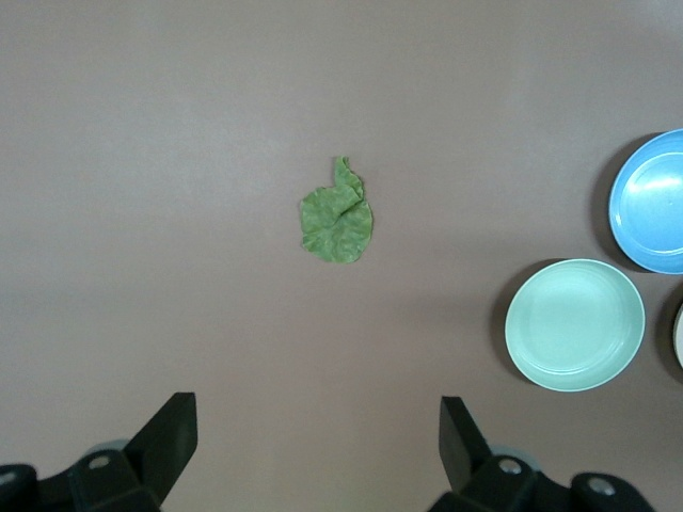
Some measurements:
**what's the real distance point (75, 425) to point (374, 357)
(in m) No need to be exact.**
Approx. 0.49 metres.

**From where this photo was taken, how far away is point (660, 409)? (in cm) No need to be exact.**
Approx. 63 centimetres.

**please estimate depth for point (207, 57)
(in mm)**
Approx. 568 millimetres.

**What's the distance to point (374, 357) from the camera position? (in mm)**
Approx. 629 millimetres.

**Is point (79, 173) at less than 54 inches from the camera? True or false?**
True.

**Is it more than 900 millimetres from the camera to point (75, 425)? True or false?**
False.

